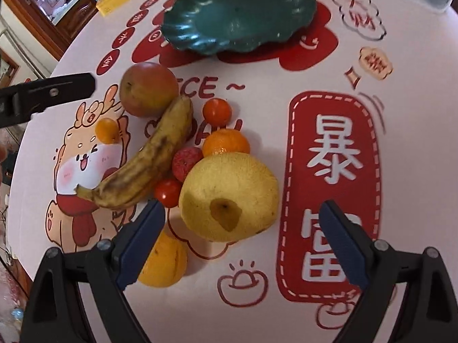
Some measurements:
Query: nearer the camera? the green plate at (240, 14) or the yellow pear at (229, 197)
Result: I'd say the yellow pear.
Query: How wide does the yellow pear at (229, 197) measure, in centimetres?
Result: About 6.8 centimetres.
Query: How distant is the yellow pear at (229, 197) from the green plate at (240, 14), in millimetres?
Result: About 272 millimetres apart.
